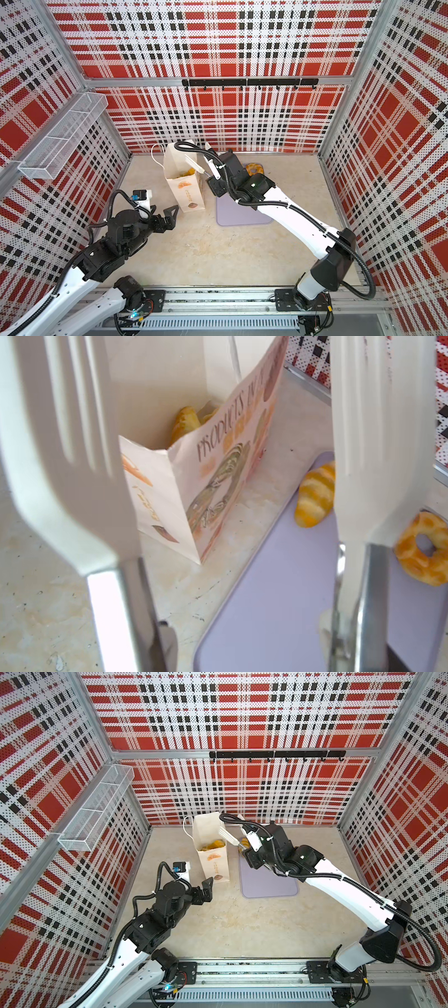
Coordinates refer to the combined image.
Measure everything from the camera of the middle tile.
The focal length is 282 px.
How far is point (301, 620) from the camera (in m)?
0.374
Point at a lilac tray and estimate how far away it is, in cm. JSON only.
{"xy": [276, 624], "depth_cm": 36.8}
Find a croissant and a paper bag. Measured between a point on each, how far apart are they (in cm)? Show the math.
Croissant: at (315, 495), depth: about 41.7 cm
Paper bag: at (194, 342), depth: about 34.7 cm
Offset in the image plane: about 24.4 cm
Depth offset = 41.7 - 34.7 = 7.0 cm
Distance = sqrt(offset in the image plane^2 + depth offset^2) = sqrt(24.4^2 + 7.0^2) = 25.4 cm
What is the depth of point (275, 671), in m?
0.346
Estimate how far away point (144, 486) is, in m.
0.229
